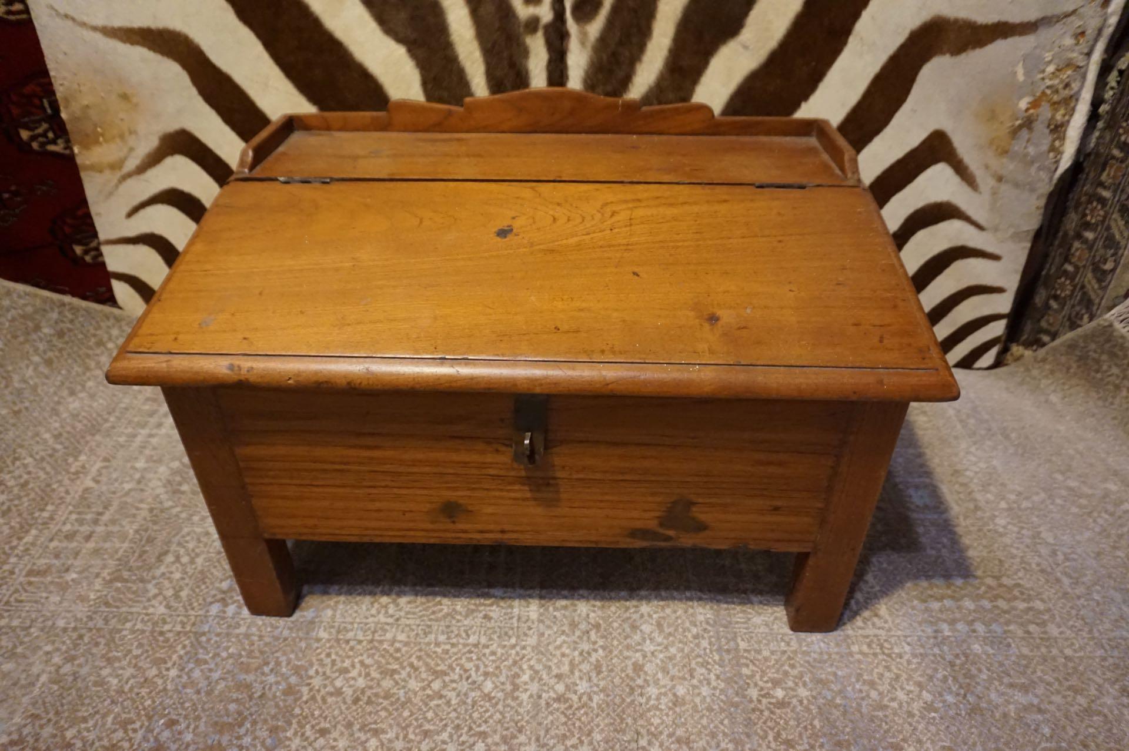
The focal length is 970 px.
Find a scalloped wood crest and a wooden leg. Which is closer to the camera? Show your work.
Scalloped wood crest: pixel (548, 120), depth ≈ 121.0 cm
Wooden leg: pixel (231, 505), depth ≈ 98.3 cm
Comparison: 98.3 < 121.0
Closer to the camera: wooden leg
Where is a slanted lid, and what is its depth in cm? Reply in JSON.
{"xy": [542, 267], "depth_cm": 94.6}
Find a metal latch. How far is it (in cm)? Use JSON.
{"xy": [530, 429], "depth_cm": 91.0}
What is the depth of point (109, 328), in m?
1.465
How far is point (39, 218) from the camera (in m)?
1.372
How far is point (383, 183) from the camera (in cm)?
108.1
